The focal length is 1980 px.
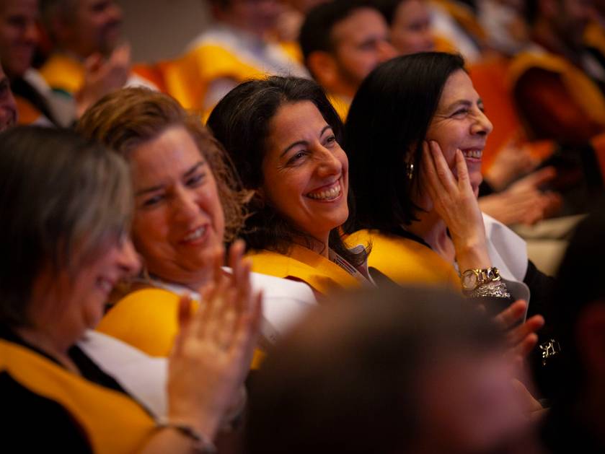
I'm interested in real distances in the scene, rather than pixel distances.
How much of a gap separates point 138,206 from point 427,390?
5.83 feet

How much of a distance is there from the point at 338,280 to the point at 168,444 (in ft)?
4.60

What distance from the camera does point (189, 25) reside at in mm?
11376

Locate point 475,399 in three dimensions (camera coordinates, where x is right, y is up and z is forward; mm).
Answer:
(158, -157, 1803)

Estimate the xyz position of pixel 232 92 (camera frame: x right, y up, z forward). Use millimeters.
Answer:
(-151, 291, 4274)

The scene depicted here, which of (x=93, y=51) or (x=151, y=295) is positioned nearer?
(x=151, y=295)

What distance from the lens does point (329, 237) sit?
182 inches

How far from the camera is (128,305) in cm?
344

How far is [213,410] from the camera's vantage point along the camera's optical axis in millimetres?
2764

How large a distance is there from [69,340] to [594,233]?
1.02 m

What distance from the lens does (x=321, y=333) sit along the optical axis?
182cm

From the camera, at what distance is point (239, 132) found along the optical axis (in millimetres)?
4188

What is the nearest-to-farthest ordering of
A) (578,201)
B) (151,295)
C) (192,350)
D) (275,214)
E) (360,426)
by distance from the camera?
(360,426) < (192,350) < (151,295) < (275,214) < (578,201)

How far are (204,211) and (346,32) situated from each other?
4281 mm

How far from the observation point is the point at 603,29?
10.8 meters

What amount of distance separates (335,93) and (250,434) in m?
5.95

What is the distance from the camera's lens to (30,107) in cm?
671

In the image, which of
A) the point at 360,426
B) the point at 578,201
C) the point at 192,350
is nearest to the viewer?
the point at 360,426

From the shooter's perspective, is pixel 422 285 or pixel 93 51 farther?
pixel 93 51

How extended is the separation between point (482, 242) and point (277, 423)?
2813mm

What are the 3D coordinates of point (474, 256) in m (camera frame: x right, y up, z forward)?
(0.39, -0.07, 4.49)

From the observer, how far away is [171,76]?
326 inches
